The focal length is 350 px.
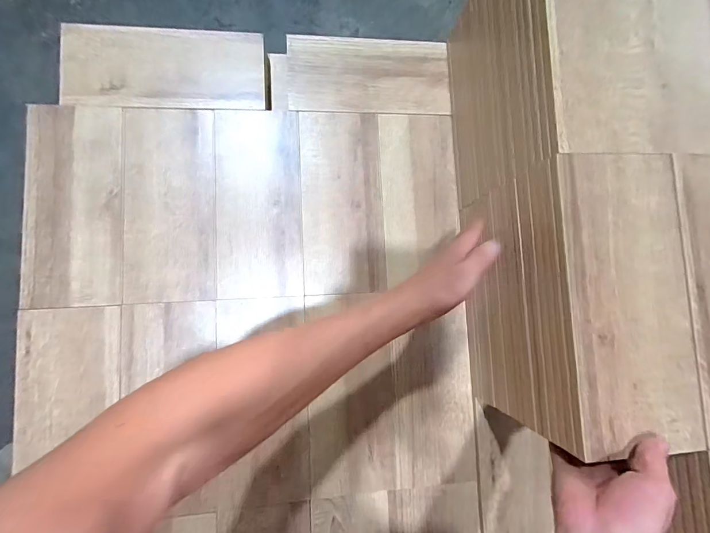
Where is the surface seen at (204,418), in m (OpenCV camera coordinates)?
(-0.097, 0.097, 0.226)

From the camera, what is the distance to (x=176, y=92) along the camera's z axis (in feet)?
1.83

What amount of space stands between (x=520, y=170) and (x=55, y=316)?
2.135 ft

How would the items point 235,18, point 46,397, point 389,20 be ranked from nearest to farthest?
point 46,397, point 235,18, point 389,20

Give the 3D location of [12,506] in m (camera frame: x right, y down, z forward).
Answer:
(-0.155, 0.109, 0.160)

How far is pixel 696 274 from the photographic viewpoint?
0.36 meters

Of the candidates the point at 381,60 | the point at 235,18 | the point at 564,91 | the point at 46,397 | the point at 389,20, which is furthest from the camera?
the point at 389,20

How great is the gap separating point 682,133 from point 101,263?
2.451 feet

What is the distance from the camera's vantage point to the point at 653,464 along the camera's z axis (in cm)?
29.9

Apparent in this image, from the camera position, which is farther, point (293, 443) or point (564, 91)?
point (293, 443)

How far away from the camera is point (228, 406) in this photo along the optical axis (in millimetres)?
235

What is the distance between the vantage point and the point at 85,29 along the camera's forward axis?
521mm

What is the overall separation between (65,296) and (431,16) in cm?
119.8

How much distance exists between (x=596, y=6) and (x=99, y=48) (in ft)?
2.16

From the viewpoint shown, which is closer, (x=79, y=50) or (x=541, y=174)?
(x=541, y=174)

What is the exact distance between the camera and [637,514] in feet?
0.88

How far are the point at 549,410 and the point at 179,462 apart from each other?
13.98 inches

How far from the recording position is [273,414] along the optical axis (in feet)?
0.87

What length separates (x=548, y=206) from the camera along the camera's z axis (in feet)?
1.21

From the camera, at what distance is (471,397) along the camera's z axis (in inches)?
22.27

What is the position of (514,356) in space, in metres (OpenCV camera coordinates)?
(0.199, 0.113, 0.440)

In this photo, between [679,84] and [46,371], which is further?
[46,371]

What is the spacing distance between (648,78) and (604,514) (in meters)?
0.42
